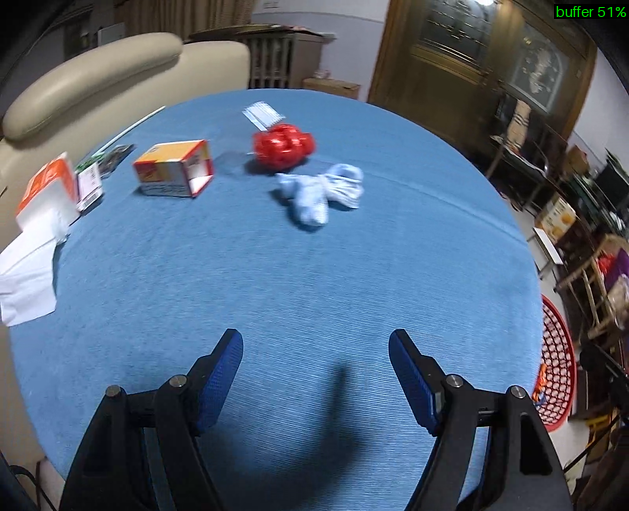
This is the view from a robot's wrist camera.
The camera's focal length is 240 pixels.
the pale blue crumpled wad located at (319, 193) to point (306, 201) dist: 1.7cm
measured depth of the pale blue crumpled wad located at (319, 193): 21.6cm
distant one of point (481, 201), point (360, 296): point (481, 201)
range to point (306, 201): 20.8cm
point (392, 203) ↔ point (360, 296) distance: 13.6cm
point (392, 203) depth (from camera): 25.9cm
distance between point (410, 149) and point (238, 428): 45.6cm
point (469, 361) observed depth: 15.6cm
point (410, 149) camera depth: 37.0cm
